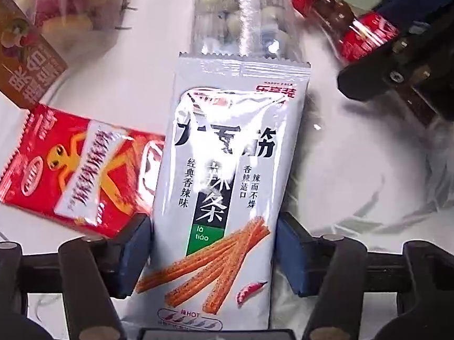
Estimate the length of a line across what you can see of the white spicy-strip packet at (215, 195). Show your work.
Real span ~ 5.0 cm
Edges: (157, 186), (280, 206)
Apparent span = sqrt((280 - 157)**2 + (206 - 186)**2) = 125 px
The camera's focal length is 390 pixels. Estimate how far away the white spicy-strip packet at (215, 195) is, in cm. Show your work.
Depth = focal length * real span / apparent span = 390 * 5.0 / 125 = 15.6 cm
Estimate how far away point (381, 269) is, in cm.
8.7
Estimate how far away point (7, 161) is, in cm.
21.8
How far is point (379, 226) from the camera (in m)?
0.158
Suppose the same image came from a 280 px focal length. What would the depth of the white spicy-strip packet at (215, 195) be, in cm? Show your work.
Depth = focal length * real span / apparent span = 280 * 5.0 / 125 = 11.2 cm
